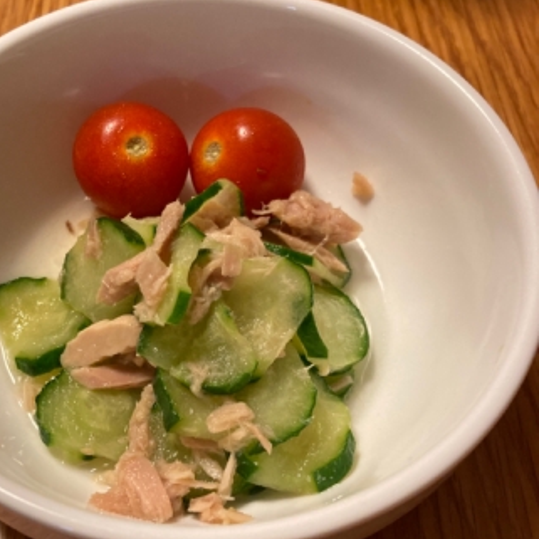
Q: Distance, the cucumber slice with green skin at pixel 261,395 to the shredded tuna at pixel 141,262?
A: Just about 1.5 inches.
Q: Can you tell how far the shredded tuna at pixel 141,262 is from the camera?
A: Looks like 9.8 inches.
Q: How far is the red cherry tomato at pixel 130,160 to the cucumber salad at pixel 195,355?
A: My estimate is 2.2 inches.
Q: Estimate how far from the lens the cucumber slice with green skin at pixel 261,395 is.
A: 9.5 inches, roughly.
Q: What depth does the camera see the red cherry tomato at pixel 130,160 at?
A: Depth: 10.8 inches.
